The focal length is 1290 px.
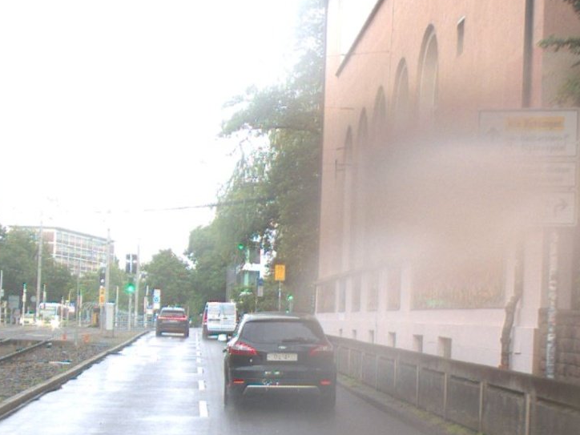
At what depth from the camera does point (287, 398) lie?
20378mm

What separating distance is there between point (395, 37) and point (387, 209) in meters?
4.78

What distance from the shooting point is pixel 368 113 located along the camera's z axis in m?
43.6

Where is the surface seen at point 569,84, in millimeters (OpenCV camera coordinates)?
(4570, -2062, 21267)

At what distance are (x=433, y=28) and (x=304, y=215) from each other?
117ft

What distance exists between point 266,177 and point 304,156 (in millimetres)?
15564

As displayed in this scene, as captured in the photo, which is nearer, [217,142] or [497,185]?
[497,185]

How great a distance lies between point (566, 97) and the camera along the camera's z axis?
21.2 meters

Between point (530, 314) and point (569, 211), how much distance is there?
113 inches

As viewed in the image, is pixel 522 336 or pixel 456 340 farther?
pixel 456 340

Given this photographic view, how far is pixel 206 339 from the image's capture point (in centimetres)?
6639

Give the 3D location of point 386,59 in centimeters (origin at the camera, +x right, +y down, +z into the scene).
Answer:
(292, -453, 3946)

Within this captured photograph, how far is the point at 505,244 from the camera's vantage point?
74.9ft

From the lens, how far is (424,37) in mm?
32807

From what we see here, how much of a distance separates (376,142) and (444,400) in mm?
24704

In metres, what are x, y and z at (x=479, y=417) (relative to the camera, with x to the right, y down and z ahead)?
(2.27, 2.28, 15.34)

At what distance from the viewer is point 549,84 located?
69.6ft

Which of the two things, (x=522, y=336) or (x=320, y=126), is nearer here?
(x=522, y=336)

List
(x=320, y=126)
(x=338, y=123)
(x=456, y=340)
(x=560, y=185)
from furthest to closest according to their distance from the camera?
(x=320, y=126)
(x=338, y=123)
(x=456, y=340)
(x=560, y=185)

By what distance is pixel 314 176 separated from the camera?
66.3 meters

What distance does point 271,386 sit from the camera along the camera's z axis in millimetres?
19374

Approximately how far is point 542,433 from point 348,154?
123ft

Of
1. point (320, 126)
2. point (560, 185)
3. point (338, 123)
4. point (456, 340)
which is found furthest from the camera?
point (320, 126)
